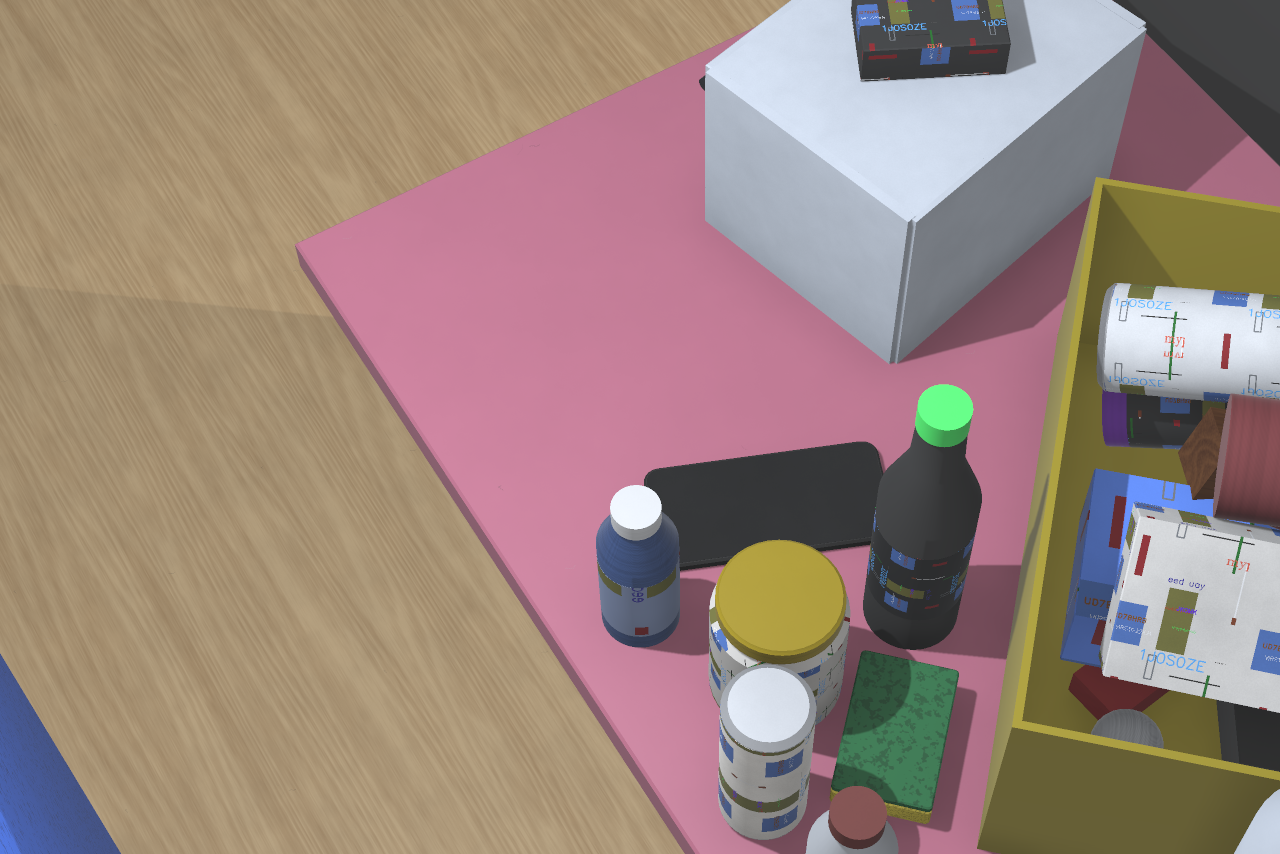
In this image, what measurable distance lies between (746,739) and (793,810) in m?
0.102

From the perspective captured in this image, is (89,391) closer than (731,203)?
No

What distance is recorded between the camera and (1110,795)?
1171 mm

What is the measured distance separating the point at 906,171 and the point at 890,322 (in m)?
0.116

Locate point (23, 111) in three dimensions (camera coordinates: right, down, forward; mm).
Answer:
(-749, -383, 2612)

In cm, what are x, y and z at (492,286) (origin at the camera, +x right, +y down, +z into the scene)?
(-10.3, -9.8, 150.5)

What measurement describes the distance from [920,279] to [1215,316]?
21.0 centimetres

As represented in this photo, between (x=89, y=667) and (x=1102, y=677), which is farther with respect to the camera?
(x=89, y=667)

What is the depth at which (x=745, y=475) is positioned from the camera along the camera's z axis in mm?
1407

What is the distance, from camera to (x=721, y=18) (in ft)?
8.754

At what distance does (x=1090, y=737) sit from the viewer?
1126mm

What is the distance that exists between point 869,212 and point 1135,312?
184 millimetres

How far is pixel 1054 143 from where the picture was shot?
1.421 m

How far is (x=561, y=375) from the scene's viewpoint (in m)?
1.463

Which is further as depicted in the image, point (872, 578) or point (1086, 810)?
point (872, 578)

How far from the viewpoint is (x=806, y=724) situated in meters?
1.174

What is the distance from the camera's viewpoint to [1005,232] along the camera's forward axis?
57.38 inches
